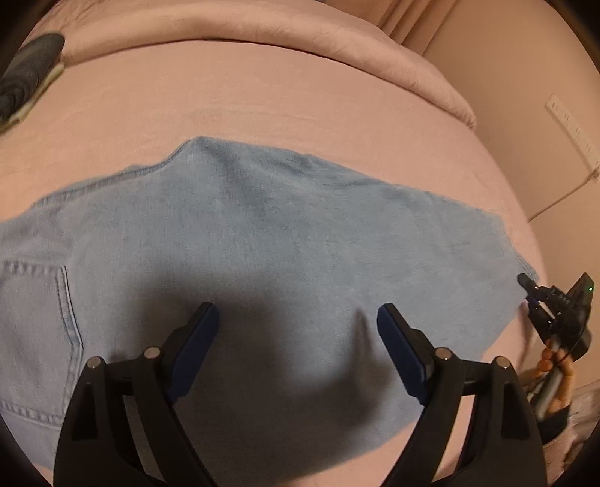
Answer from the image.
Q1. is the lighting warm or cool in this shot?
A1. Warm, a bit dim

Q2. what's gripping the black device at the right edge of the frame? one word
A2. Hand

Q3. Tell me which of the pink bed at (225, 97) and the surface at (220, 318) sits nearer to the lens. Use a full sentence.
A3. Depth-wise, of the pink bed at (225, 97) and the surface at (220, 318), the nearer is the surface at (220, 318).

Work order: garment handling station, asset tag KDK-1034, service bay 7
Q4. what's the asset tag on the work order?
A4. KDK-1034

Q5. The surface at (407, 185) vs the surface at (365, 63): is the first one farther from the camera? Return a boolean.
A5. false

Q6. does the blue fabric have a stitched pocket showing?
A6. Yes, on the left side

